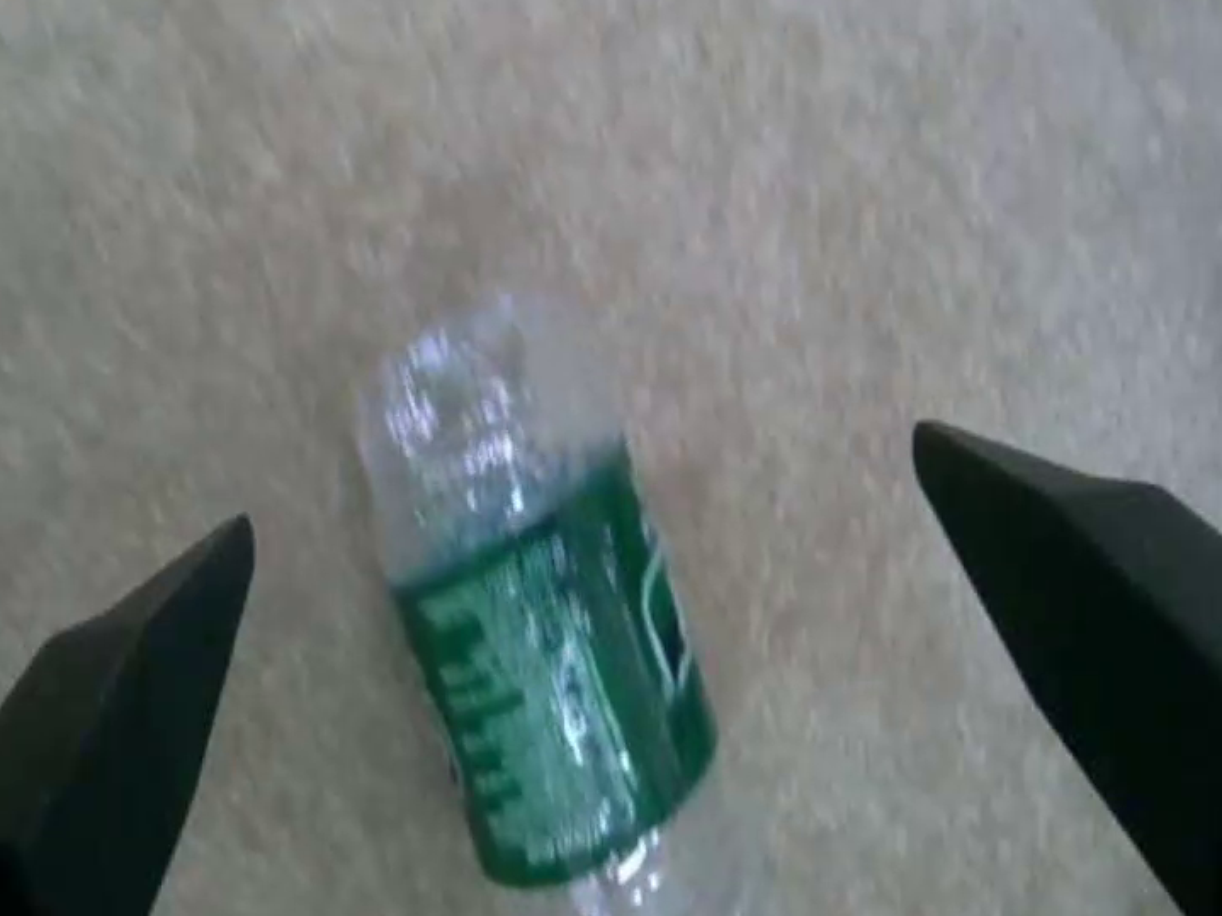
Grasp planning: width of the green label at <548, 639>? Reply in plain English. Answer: The width across the green label at <548, 639> works out to 4.9 centimeters.
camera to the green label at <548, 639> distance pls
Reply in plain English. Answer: The range from the camera to the green label at <548, 639> is 14.7 centimeters.
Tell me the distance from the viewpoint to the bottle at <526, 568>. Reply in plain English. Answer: The range from the camera to the bottle at <526, 568> is 14.8 centimeters.
